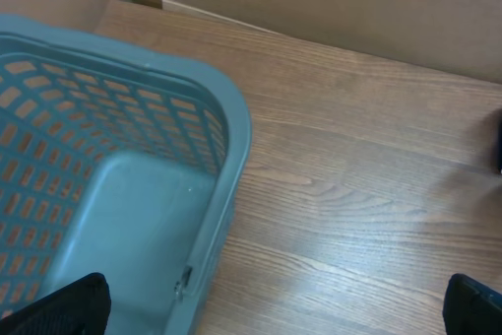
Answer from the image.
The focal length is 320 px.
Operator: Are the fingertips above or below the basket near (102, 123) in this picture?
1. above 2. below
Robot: 2.
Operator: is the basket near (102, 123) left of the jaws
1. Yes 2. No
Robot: 1.
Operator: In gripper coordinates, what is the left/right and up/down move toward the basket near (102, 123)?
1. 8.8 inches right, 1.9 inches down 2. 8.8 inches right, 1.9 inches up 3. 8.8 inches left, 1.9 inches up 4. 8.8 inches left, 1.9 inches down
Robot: 4.
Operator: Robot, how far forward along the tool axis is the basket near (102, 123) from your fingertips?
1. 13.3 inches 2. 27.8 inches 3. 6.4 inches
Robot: 1.
